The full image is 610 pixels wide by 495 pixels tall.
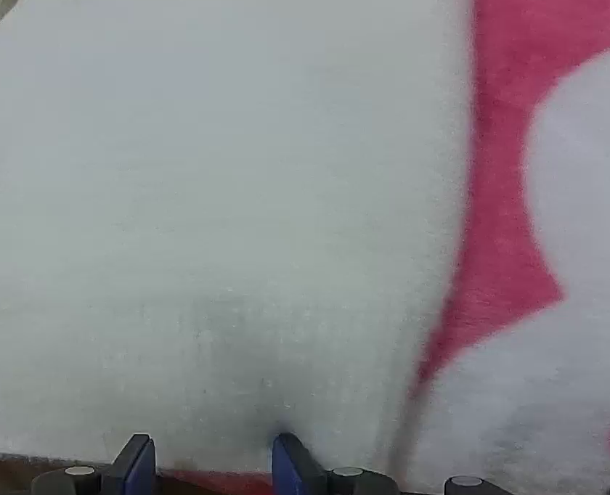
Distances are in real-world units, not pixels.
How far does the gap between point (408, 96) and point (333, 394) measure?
88 mm

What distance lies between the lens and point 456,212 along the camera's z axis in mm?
140

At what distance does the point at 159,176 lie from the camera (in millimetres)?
185

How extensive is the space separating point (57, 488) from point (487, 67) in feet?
0.536

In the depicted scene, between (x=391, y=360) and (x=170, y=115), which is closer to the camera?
(x=391, y=360)

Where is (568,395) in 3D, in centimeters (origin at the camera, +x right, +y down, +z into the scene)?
(6.4, 3.3, 11.6)

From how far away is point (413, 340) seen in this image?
13.2cm

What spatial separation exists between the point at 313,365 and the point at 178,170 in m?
0.085

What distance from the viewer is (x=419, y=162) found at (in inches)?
5.76

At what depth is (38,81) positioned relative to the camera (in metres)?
0.269

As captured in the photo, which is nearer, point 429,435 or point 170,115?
point 429,435

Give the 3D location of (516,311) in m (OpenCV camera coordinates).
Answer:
(0.052, 0.014, 0.126)

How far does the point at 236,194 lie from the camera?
167mm

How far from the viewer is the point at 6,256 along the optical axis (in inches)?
8.05

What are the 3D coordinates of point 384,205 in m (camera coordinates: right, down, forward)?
(0.022, -0.012, 0.145)

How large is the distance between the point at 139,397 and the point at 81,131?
12.4 centimetres

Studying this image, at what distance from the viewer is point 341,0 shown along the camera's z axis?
0.187 metres

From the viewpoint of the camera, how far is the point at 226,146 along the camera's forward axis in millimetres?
177

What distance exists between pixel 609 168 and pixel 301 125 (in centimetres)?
9.2

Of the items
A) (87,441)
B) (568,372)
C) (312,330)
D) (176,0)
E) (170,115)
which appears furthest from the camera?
(176,0)

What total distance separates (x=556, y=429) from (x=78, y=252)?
16.6cm

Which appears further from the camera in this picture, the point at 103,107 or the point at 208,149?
the point at 103,107

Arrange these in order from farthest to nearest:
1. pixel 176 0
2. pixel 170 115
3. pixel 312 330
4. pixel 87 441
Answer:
1. pixel 176 0
2. pixel 170 115
3. pixel 87 441
4. pixel 312 330
